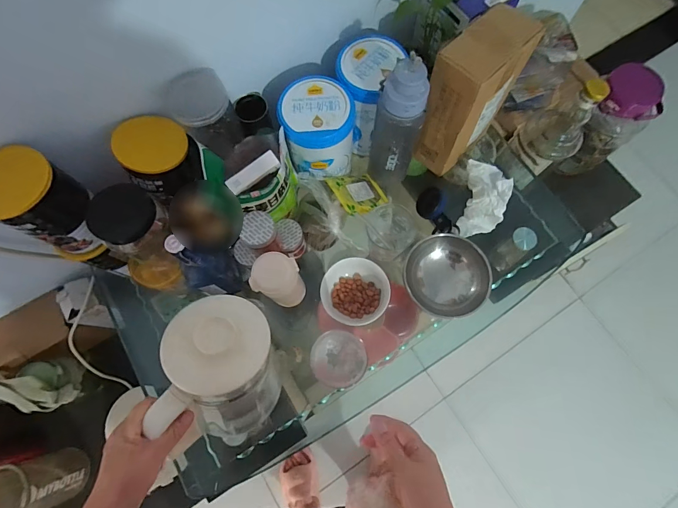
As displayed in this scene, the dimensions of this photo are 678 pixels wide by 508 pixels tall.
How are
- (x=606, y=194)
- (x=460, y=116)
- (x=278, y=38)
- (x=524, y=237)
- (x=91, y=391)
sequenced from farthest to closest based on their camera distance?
(x=606, y=194)
(x=91, y=391)
(x=524, y=237)
(x=278, y=38)
(x=460, y=116)

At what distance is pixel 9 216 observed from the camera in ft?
1.40

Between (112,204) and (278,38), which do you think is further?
(278,38)

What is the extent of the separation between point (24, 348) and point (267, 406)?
56.5 cm

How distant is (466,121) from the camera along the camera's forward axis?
57.6 centimetres

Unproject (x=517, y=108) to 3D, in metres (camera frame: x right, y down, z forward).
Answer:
(0.449, -0.366, 0.862)

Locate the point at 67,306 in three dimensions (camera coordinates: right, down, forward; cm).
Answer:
(-56.5, 10.9, 72.3)

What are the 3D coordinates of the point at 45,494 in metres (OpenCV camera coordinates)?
(-0.579, 0.476, 0.687)

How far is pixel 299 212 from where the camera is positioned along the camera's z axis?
680 mm

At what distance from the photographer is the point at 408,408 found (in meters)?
1.15

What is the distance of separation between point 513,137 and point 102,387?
1.20 metres

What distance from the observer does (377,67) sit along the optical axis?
0.59 m

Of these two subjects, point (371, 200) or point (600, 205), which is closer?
point (371, 200)

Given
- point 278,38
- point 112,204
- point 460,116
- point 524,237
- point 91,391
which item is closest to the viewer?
point 112,204

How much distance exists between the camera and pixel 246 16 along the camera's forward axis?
0.61 metres

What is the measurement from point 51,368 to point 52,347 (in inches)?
1.85

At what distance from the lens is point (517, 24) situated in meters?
0.50

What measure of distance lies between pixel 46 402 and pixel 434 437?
1.03 meters

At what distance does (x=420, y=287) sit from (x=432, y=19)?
1.557 feet

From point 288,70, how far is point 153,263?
420 mm

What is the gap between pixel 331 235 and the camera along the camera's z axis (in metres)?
0.64

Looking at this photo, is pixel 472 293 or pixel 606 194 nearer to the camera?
pixel 472 293

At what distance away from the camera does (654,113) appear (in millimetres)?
838
